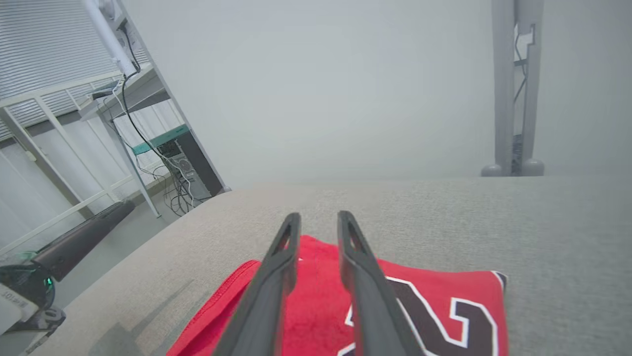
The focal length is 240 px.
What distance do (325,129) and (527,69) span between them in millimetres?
456

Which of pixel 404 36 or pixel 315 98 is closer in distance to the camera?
pixel 404 36

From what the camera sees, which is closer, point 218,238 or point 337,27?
point 218,238

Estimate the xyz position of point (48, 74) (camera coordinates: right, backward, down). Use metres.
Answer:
(-1.829, -1.582, -0.839)

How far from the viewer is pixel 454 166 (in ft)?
1.917

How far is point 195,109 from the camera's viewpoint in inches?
36.25

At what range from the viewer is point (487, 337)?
131 mm

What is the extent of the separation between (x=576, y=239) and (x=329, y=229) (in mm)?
231

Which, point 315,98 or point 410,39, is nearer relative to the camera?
point 410,39

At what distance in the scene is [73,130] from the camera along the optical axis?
1.752 m

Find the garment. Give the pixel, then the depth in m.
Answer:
[318,316], 0.160 m

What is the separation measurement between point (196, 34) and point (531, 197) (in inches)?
36.15

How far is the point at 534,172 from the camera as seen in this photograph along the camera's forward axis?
1.670 ft

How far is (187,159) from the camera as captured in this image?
1.420 metres

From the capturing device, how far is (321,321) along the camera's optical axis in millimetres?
157

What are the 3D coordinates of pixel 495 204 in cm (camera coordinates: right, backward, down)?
(19.5, -25.6, 0.9)

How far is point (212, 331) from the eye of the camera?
183 millimetres

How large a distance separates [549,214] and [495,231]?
5.5 cm
